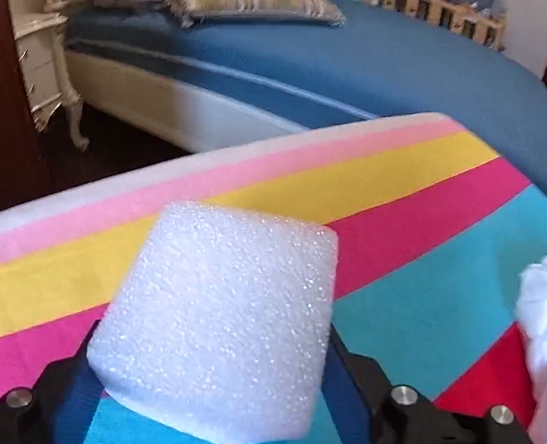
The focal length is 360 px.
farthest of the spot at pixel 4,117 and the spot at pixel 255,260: the spot at pixel 4,117
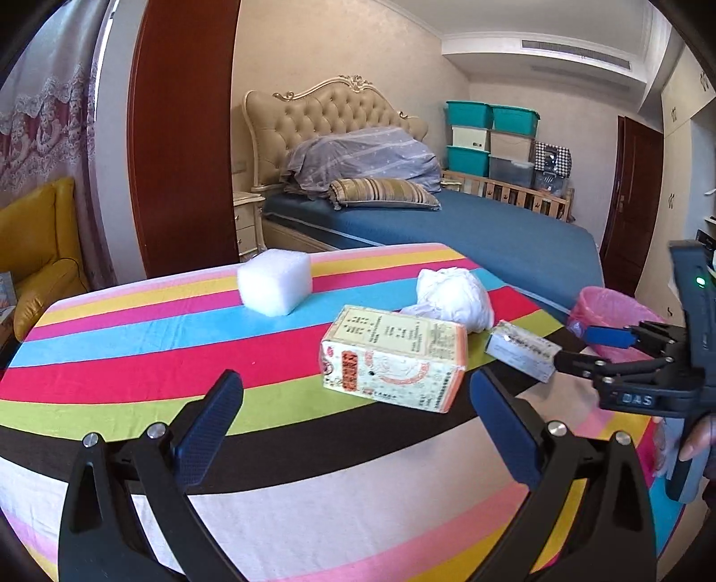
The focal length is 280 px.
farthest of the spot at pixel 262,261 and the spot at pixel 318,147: the spot at pixel 318,147
